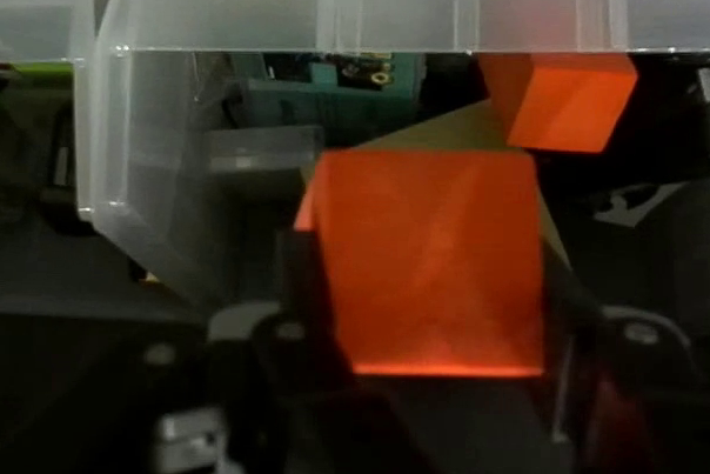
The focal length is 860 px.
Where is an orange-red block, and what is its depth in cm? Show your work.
Pixel: (558, 92)
Endpoints: (493, 103), (627, 103)
Size in pixels = 627 - 493 = 134 px
True size ≈ 4.7 cm
Depth = focal length * true size / size in pixels = 860 * 4.7 / 134 = 30.2 cm
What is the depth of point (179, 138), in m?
0.40
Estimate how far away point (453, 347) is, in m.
0.15
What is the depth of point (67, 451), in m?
0.10
